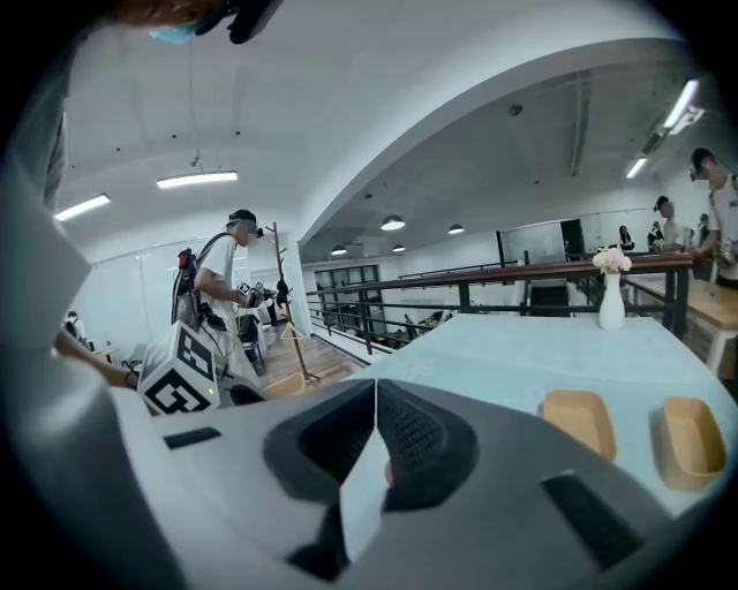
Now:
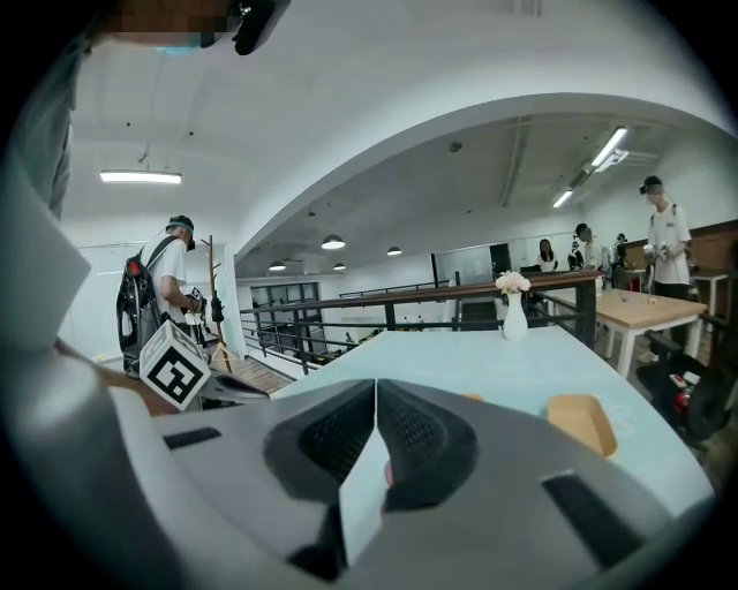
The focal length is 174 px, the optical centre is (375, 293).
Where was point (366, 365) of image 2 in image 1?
[446, 350]
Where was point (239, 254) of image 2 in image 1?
[302, 240]
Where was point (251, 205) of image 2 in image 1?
[309, 193]
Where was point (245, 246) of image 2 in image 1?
[307, 232]
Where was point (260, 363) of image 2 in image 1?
[325, 341]
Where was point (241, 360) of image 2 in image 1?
[308, 338]
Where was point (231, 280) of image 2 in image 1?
[296, 265]
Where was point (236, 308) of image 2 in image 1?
[303, 290]
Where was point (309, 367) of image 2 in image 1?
[373, 346]
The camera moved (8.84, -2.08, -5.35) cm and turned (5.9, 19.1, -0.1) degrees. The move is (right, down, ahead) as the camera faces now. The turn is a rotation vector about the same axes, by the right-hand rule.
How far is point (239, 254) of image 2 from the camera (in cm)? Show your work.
Same point in image 1: (302, 240)
Lens distortion: too large to triangulate
Depth ≈ 294.6 cm
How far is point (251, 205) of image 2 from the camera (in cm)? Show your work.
Same point in image 1: (309, 193)
Lens distortion: too large to triangulate
Depth ≈ 243.8 cm
